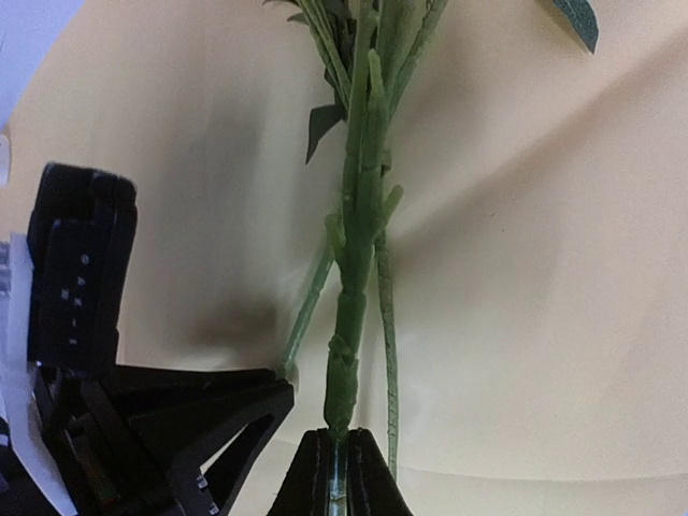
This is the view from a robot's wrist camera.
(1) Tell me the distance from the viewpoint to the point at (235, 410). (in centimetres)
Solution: It's about 12.8 cm away.
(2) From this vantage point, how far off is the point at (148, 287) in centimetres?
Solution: Depth: 18.3 cm.
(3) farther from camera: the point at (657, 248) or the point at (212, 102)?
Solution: The point at (212, 102) is the more distant one.
